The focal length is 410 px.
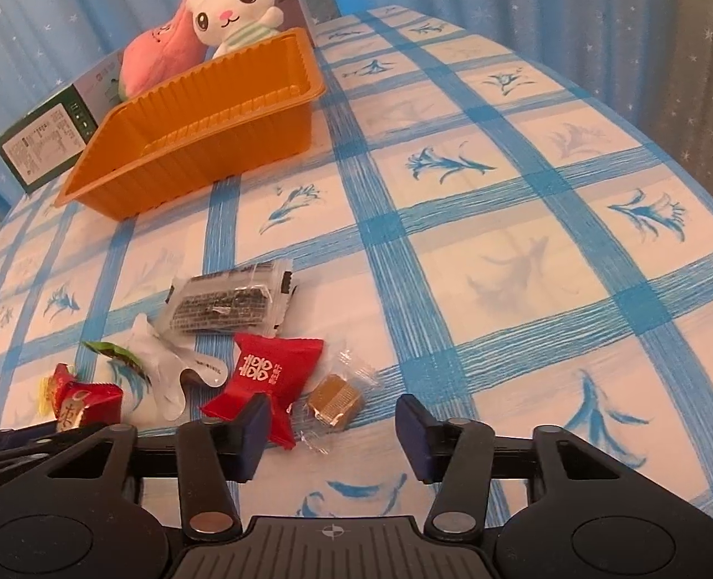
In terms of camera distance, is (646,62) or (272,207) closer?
(272,207)

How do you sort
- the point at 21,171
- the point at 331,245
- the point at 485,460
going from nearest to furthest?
the point at 485,460, the point at 331,245, the point at 21,171

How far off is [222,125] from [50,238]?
0.30m

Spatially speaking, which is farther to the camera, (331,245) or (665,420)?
(331,245)

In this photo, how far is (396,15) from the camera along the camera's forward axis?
0.62m

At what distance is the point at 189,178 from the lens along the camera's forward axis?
346mm

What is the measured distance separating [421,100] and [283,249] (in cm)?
21.3

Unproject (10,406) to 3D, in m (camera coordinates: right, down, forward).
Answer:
(-0.289, 0.096, 0.248)

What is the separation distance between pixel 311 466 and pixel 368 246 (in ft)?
0.46

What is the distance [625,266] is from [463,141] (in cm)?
16.6

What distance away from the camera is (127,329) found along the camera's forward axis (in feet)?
0.88

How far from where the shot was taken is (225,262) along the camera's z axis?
0.29 meters

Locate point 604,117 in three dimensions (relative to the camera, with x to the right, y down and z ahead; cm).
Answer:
(21.7, -15.0, 29.2)

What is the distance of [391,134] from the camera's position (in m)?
0.34

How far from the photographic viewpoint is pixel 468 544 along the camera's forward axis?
0.05 metres

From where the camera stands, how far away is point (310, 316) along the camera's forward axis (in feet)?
0.77

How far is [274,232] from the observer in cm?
29.3
